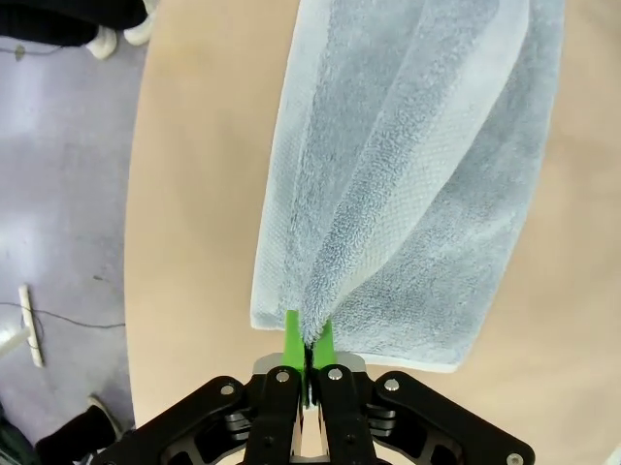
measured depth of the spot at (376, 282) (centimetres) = 22
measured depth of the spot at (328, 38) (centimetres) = 19
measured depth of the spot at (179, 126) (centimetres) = 21
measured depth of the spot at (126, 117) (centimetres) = 108
